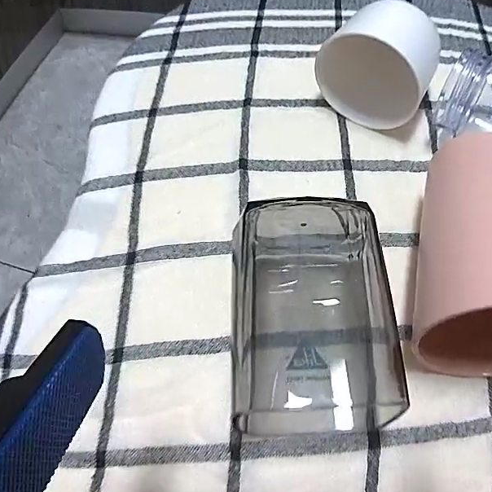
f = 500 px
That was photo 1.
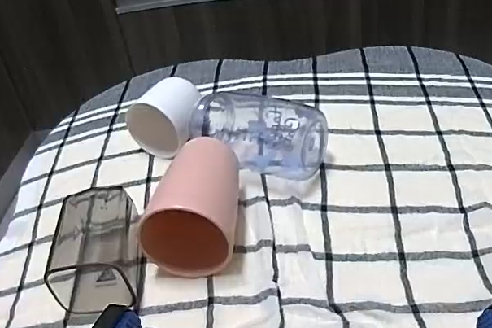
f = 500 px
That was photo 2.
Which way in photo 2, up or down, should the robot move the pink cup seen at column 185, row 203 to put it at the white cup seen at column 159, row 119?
Up.

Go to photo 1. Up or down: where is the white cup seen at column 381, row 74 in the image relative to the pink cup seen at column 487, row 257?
Up.

